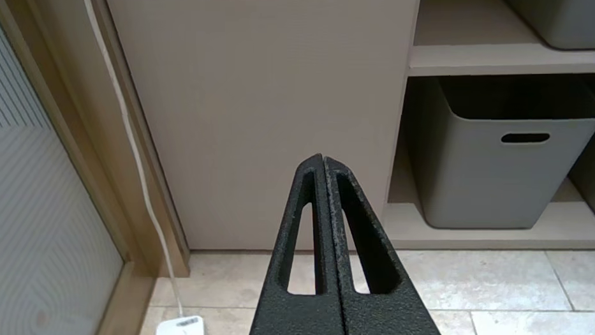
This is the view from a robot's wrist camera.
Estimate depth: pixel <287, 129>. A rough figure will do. 67 centimetres
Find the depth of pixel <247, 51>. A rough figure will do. 58 centimetres
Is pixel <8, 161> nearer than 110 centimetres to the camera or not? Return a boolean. True
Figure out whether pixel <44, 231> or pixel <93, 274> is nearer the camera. Pixel <44, 231>
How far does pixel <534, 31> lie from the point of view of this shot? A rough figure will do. 68 centimetres
